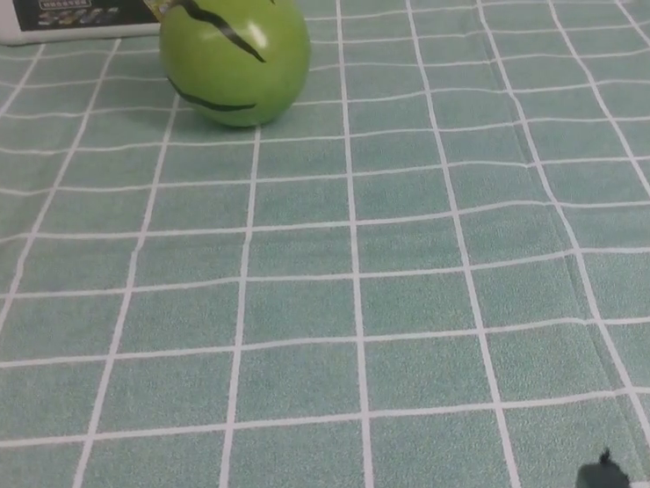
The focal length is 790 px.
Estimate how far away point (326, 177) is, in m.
0.401
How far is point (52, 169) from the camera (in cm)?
41.1
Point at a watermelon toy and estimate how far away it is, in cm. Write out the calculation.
Pixel: (234, 42)
Endpoints: (162, 63), (308, 63)
Apparent size = 308 - 162 = 146 px
Actual size ≈ 7.4 cm
Depth = focal length * actual size / apparent size = 790 * 7.4 / 146 = 40.0 cm
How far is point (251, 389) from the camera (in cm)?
29.6
